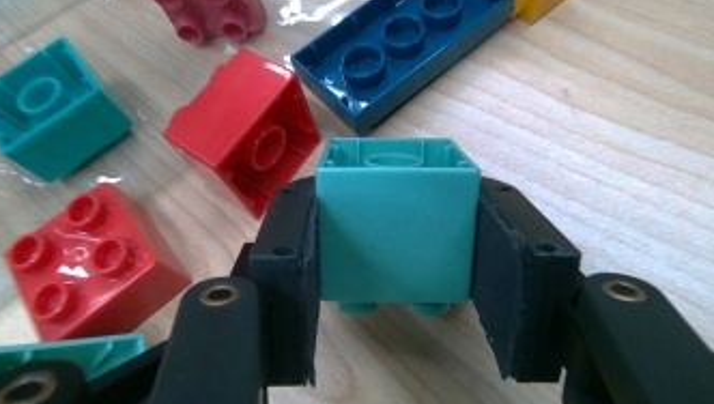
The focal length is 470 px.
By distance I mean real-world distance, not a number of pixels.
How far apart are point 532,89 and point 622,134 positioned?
1.09 inches

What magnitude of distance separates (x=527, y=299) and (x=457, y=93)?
0.09 m

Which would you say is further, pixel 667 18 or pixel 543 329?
pixel 667 18

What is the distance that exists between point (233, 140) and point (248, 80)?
0.057 ft

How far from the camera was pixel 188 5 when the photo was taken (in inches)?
5.88

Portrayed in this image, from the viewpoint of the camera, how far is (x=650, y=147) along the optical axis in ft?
0.41

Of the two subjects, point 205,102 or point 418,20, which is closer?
point 205,102

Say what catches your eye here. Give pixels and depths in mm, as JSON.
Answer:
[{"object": "teal block", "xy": [396, 233], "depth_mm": 81}]

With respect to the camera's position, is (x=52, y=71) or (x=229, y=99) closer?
(x=229, y=99)

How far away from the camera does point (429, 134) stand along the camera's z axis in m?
0.14

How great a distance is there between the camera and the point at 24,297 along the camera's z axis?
0.364 feet

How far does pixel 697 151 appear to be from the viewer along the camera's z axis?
0.12 meters

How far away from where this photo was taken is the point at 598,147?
128mm

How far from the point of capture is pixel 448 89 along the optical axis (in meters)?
0.14

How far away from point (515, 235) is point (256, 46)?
12.3cm

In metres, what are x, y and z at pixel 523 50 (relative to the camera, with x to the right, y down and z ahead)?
(0.052, -0.048, 0.144)

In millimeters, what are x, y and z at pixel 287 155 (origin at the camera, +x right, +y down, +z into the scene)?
(-20, -13, 130)

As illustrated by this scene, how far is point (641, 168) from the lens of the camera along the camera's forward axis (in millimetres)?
124
